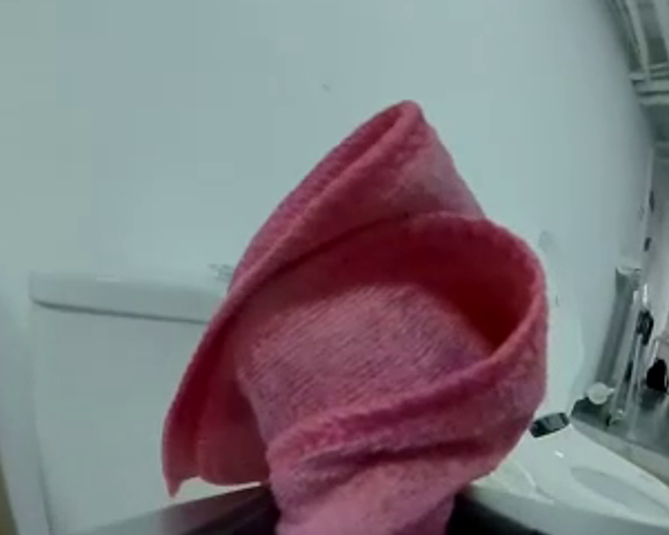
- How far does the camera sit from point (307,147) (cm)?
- Estimated at 53.8 centimeters.
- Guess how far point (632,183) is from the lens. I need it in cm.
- Close to 186.4 centimeters.
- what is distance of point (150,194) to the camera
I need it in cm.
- 41.5 centimeters, roughly.
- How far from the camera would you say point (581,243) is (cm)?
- The depth is 127.3 centimeters.
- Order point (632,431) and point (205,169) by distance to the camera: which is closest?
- I'd say point (205,169).
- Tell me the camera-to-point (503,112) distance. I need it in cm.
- Roughly 83.9 centimeters.
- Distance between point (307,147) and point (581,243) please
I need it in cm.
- That's roughly 133.4 centimeters.
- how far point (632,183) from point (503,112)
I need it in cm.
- That's roughly 189.8 centimeters.
